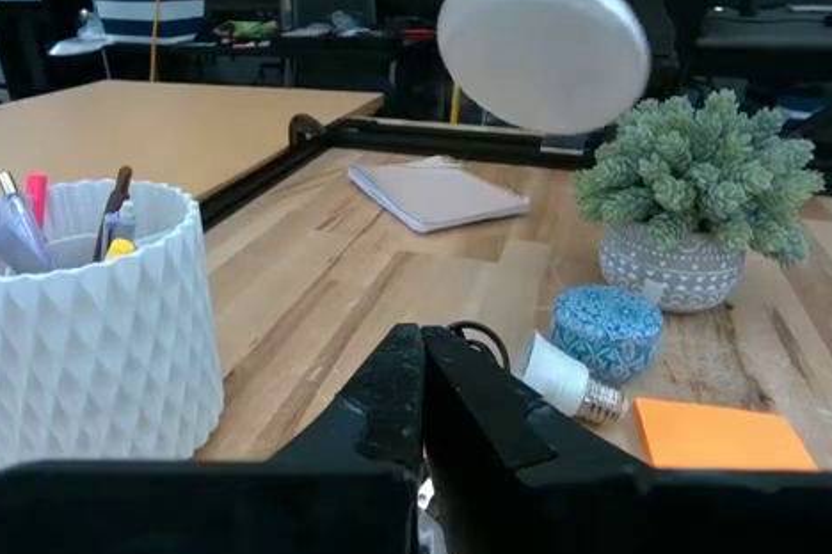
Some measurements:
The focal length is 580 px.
Reading the scene right to left like a line of text, which comes first, the bulb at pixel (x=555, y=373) or the sticky note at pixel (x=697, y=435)?
Answer:
The sticky note.
If the bulb is struck on the side facing toward the sticky note, which way does it get knocked from the camera's view, left or right?
Answer:
Left.
